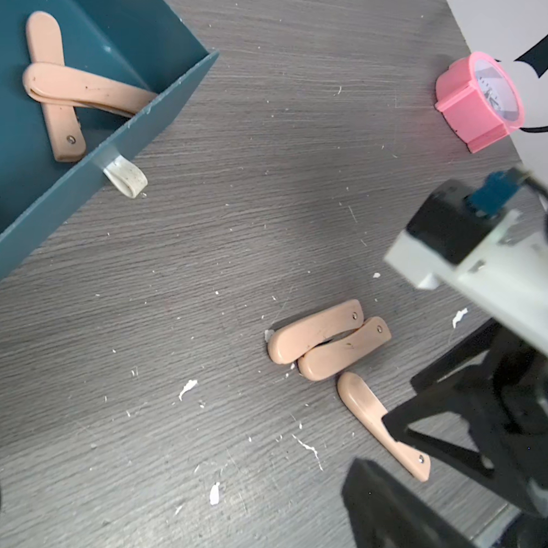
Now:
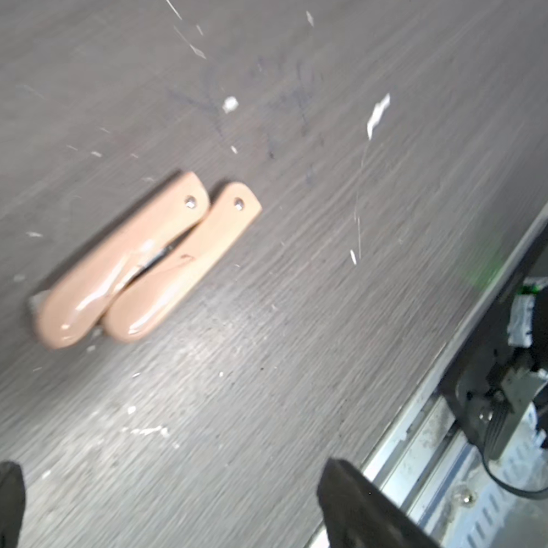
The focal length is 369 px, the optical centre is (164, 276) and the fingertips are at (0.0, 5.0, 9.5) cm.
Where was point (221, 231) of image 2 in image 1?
[368, 340]
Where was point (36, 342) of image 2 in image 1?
[264, 355]
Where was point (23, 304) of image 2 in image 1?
[262, 332]
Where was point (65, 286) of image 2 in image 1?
[289, 330]
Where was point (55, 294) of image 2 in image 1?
[283, 332]
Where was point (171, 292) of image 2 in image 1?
[338, 361]
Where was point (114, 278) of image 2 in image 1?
[310, 338]
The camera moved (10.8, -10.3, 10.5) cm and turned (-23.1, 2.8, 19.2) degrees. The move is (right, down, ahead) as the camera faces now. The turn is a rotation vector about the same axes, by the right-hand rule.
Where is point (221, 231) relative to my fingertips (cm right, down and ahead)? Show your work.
In image 1: (368, 340)
Lens distortion: small
Without the rotation = (368, 340) rotated by (23.1, -2.8, -19.2) degrees = (339, 122)
Shift in x = 339 − 221 = 118 px
Pixels from centre = 339 − 164 = 175 px
Depth = (focal length × move right − pixels from centre × move ahead) / shift = (369 × 10.8 − 175 × 10.5) / 118 = (3985.2 − 1837.5) / 118 = 2147.7 / 118 = 18.2 cm
Right of the camera = (x − centre x) × depth / focal length = (221 − 164) × 18.2 / 369 = 2.8 cm
Down from the camera = (y − centre y) × depth / focal length = (231 − 276) × 18.2 / 369 = -2.2 cm
From the fingertips = (right, down, depth) − fingertips = (2.8, -2.2, 18.2) − (0.0, 5.0, 9.5) = (2.8, -7.2, 8.7) cm
If I closed now, would that point be between the fingertips? no
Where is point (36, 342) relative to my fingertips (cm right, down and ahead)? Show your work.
In image 1: (264, 355)
Lens distortion: small
Without the rotation = (264, 355) rotated by (23.1, -2.8, -19.2) degrees = (241, 172)
Shift in x = 241 − 36 = 205 px
Pixels from centre = 241 − 164 = 77 px
Depth = (focal length × move right − pixels from centre × move ahead) / shift = (369 × 10.8 − 77 × 10.5) / 205 = (3985.2 − 808.5) / 205 = 3176.7 / 205 = 15.5 cm
Right of the camera ≈ -5.4 cm
Down from the camera ≈ 2.6 cm
From the fingertips = (right, down, depth) − fingertips = (-5.4, 2.6, 15.5) − (0.0, 5.0, 9.5) = (-5.4, -2.4, 6.0) cm
If I closed now, would that point be between the fingertips? no
